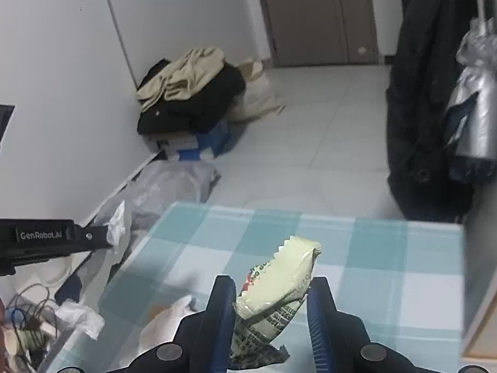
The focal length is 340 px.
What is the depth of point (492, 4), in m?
0.34
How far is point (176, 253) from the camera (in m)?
0.46
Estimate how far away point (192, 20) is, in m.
1.72
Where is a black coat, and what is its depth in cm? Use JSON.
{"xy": [421, 102], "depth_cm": 46.3}
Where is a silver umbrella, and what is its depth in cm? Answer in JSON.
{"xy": [475, 112], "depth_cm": 37.4}
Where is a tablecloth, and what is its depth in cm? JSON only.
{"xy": [380, 257], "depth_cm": 38.5}
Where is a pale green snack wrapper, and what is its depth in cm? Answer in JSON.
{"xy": [281, 275], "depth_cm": 11.1}
